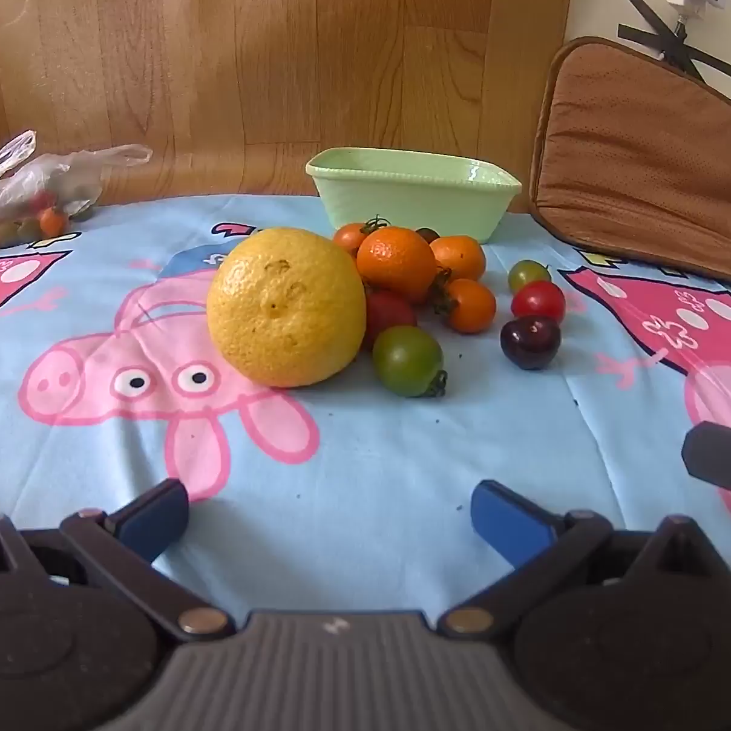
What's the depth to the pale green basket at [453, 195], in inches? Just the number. 12.2
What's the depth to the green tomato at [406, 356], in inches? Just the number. 7.1
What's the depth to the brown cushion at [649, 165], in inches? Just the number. 15.6
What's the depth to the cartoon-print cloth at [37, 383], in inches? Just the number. 7.6
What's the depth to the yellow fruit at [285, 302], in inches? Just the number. 6.4
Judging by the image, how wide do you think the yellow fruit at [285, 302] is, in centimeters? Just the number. 6.3
